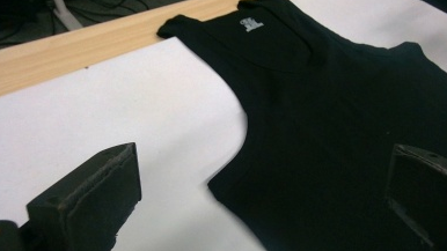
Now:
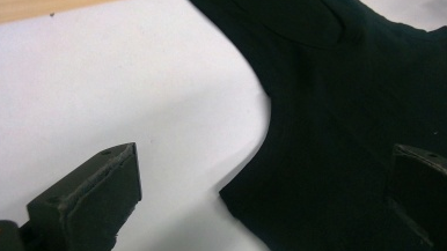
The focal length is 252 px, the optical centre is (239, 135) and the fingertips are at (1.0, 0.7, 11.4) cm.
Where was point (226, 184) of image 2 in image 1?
[212, 177]
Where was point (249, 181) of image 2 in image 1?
[229, 175]
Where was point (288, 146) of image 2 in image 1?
[260, 149]
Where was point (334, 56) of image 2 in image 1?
[301, 77]
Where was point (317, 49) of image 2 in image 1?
[287, 73]
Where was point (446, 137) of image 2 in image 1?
[398, 135]
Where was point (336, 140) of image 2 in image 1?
[300, 143]
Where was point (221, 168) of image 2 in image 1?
[210, 168]
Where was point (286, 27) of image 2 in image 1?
[262, 58]
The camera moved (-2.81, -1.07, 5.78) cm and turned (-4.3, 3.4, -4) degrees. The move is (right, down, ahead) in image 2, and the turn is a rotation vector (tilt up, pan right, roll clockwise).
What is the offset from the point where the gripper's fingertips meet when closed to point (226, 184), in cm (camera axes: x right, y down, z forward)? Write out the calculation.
In image 1: (212, 177)
Lens distortion: small
Without the rotation = (212, 177) rotated by (4.3, -3.4, 4) degrees = (195, 156)
Parallax in x = 195 − 226 = -31 px
Pixels from centre = 195 − 239 = -44 px
Depth = (focal length × move right − pixels from centre × move ahead) / parallax = (252 × (-2.81) − (-44) × 5.78) / (-31) = (-708.12 − (-254.32)) / (-31) = -453.8 / (-31) = 14.6 cm
Right of the camera = (x − centre x) × depth / focal length = (226 − 239) × 14.6 / 252 = -0.8 cm
Down from the camera = (y − centre y) × depth / focal length = (184 − 135) × 14.6 / 252 = 2.8 cm
Offset = (right, down, depth) − fingertips = (-0.8, 2.8, 14.6) − (1.0, 0.7, 11.4) = (-1.8, 2.1, 3.2) cm
If I closed now, would that point be between the fingertips? no
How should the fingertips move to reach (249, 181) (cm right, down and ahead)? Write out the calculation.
In image 1: (229, 175)
Lens distortion: small
Without the rotation = (229, 175) rotated by (4.3, -3.4, 4) degrees = (212, 155)
Parallax in x = 212 − 249 = -37 px
Pixels from centre = 212 − 239 = -27 px
Depth = (focal length × move right − pixels from centre × move ahead) / parallax = (252 × (-2.81) − (-27) × 5.78) / (-37) = (-708.12 − (-156.06)) / (-37) = -552.06 / (-37) = 14.9 cm
Right of the camera = (x − centre x) × depth / focal length = (249 − 239) × 14.9 / 252 = 0.6 cm
Down from the camera = (y − centre y) × depth / focal length = (181 − 135) × 14.9 / 252 = 2.7 cm
Offset = (right, down, depth) − fingertips = (0.6, 2.7, 14.9) − (1.0, 0.7, 11.4) = (-0.4, 2.0, 3.5) cm
If I closed now, would that point be between the fingertips? no
